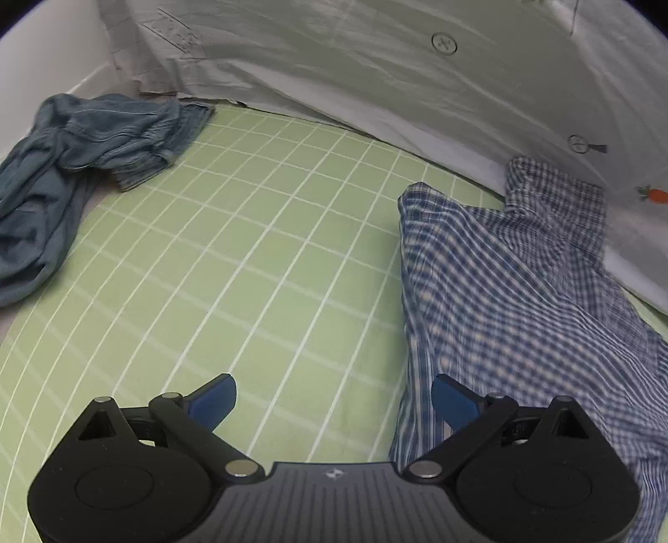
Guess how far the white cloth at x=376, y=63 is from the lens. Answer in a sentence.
The z-distance from the camera to the white cloth at x=376, y=63 is 28.8 cm.
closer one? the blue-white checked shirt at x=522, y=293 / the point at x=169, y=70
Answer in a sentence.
Comparing the blue-white checked shirt at x=522, y=293 with the point at x=169, y=70, the nearer to the camera is the blue-white checked shirt at x=522, y=293.
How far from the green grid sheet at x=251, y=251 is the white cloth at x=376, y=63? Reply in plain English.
Straight-line distance, the white cloth at x=376, y=63 to the green grid sheet at x=251, y=251: 27.0 cm.
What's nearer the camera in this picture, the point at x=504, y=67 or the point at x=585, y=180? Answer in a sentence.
Between the point at x=585, y=180 and the point at x=504, y=67, the nearer to the camera turns out to be the point at x=504, y=67.
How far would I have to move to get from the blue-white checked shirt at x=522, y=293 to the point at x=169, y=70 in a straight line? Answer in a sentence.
As the crow flies, the blue-white checked shirt at x=522, y=293 to the point at x=169, y=70 is 58.8 cm.
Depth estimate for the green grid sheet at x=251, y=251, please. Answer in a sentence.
The green grid sheet at x=251, y=251 sits 26.3 cm from the camera.
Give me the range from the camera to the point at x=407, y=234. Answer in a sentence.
Along the camera's viewing axis, the point at x=407, y=234 is 22.4 cm out.
